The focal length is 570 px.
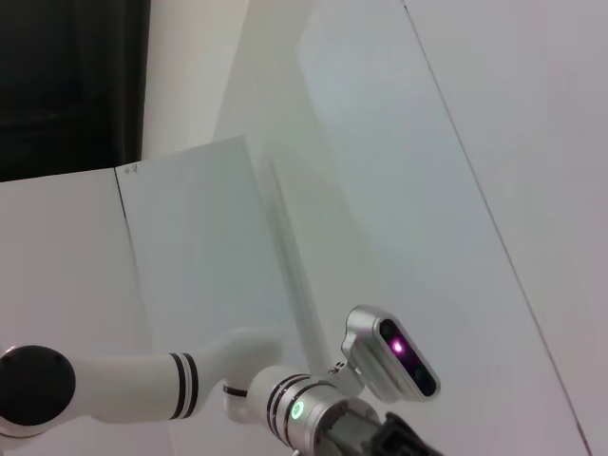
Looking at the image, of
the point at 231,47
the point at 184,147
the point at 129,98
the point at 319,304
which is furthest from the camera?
the point at 129,98

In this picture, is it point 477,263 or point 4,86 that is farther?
point 4,86

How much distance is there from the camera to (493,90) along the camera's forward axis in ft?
2.37

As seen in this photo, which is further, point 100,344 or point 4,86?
point 4,86

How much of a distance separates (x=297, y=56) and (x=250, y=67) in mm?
358

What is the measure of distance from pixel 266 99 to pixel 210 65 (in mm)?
564

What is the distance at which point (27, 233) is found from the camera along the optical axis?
1.51 meters

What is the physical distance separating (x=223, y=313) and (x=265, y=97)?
572 millimetres

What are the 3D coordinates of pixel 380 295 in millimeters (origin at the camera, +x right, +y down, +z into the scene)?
(132, 124, 1082)

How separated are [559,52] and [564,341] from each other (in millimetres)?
330

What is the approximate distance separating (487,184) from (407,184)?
0.19 metres

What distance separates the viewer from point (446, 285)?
881mm

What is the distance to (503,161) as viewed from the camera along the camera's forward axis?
725 mm

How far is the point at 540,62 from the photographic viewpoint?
0.65 m

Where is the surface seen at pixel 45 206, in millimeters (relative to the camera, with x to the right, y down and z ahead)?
(-709, -63, 1550)

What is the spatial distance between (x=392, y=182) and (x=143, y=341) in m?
0.83

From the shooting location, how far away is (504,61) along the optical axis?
2.286 feet

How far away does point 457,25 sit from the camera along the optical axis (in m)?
0.76

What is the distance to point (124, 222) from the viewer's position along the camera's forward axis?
156.5cm

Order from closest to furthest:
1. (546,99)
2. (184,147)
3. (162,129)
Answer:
(546,99), (184,147), (162,129)

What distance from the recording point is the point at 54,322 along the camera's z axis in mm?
1445

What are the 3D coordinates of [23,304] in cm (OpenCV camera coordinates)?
(-71.5, 18.5, 144.5)

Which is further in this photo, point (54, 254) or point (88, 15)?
point (88, 15)
